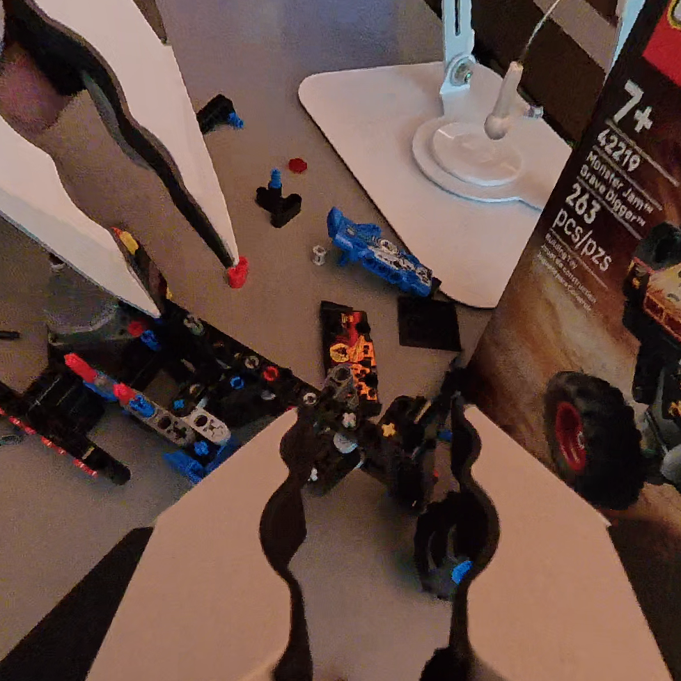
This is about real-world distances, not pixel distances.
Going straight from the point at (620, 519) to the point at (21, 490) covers 23.4 centimeters.
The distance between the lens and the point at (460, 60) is 42.9 centimeters.
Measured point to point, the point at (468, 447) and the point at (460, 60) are 37.8 centimeters apart.
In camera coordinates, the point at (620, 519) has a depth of 20.4 centimeters.
